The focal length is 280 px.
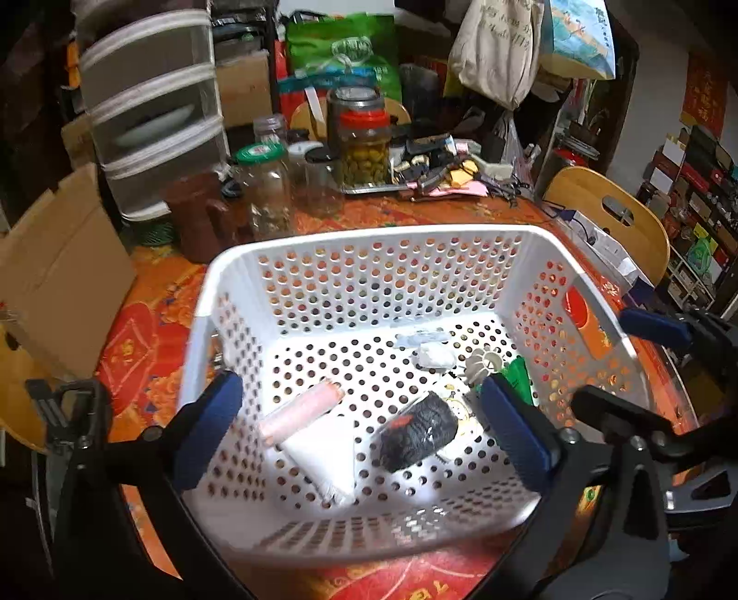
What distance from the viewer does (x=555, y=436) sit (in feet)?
0.212

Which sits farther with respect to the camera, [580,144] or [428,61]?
[580,144]

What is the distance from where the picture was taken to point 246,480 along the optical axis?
0.158 meters

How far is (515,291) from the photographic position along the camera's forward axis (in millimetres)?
292

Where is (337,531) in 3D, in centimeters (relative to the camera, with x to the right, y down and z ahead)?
(-1.6, 16.0, 13.9)

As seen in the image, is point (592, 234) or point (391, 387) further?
point (592, 234)

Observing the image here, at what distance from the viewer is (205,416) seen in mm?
76

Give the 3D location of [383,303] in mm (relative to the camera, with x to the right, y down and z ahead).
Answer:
(22, 11, 283)

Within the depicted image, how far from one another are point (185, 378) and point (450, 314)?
0.894ft

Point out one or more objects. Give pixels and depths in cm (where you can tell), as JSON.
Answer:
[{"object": "white perforated basket", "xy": [369, 240], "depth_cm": 23.2}, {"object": "white roll", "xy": [323, 457], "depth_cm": 20.6}, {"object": "small white wad", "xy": [436, 356], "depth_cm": 27.0}, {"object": "olive jar", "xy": [365, 148], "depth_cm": 44.2}, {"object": "cardboard box", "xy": [60, 268]}, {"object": "pink roll", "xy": [302, 411], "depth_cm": 22.5}]

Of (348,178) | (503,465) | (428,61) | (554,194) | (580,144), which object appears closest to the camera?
(503,465)

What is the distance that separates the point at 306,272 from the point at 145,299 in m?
0.297

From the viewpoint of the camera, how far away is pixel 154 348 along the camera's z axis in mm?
288

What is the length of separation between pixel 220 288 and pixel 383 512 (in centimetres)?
22.0

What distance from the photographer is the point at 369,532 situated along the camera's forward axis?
133 millimetres

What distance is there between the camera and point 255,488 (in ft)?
0.545

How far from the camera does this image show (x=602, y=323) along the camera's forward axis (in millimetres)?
169

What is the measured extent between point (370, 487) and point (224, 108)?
35.38 inches
